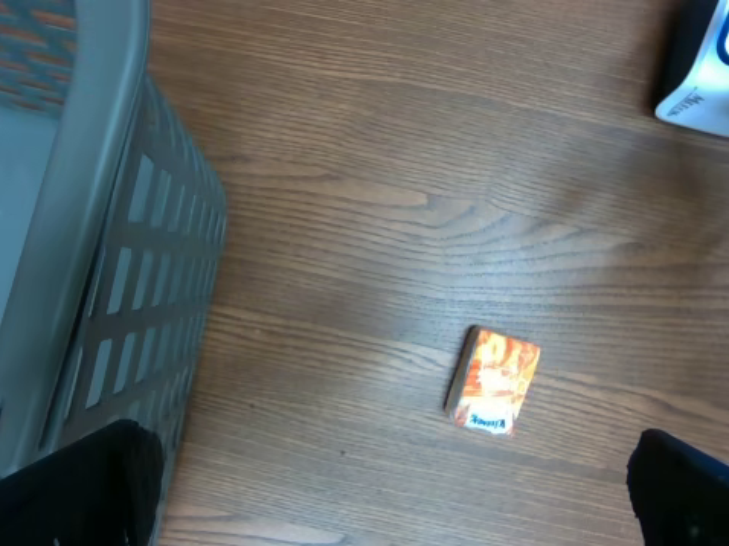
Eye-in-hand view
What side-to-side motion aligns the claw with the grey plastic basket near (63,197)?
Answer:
76 millimetres to the left
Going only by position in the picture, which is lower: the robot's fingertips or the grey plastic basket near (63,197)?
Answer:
the robot's fingertips
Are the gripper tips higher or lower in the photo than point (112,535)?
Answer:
higher
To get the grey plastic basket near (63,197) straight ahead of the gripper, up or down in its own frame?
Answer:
up
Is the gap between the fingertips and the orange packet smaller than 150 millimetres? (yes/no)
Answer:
no
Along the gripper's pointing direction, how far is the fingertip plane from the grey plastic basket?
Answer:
41 millimetres
